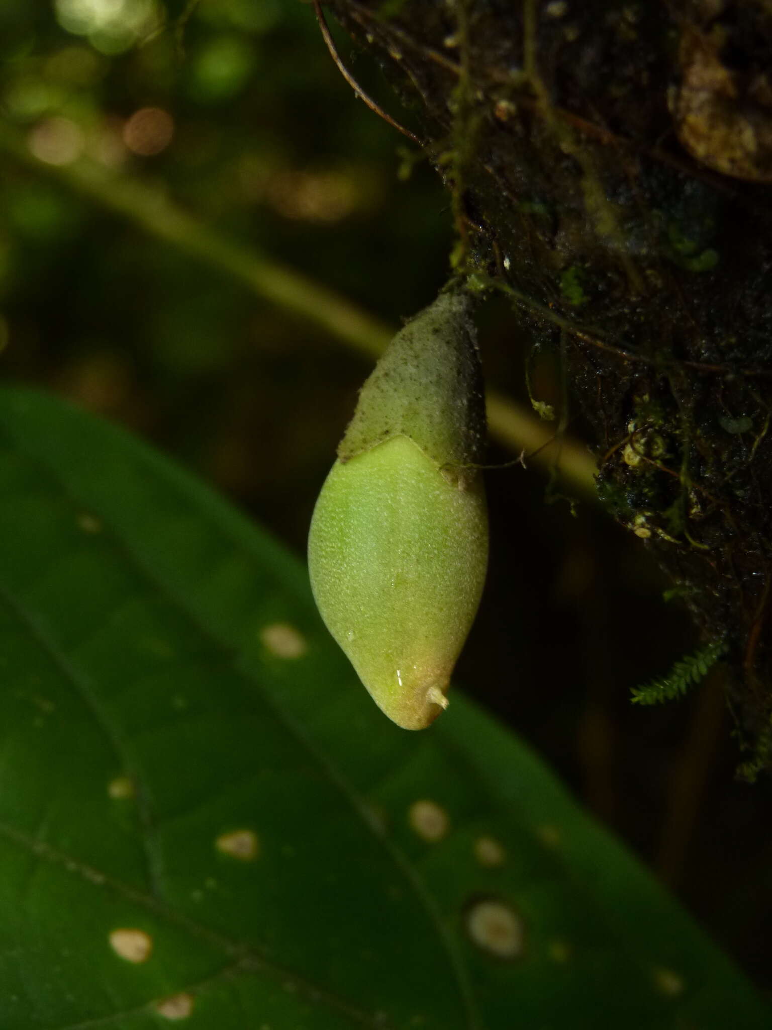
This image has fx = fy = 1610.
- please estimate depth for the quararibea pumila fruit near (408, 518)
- Approx. 15.5 cm.
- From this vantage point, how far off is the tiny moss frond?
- Approx. 16.2 cm.
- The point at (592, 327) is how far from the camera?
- Approx. 14.8 cm.
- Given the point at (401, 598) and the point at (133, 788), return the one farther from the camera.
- The point at (133, 788).
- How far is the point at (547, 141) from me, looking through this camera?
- Approx. 13.9 cm.
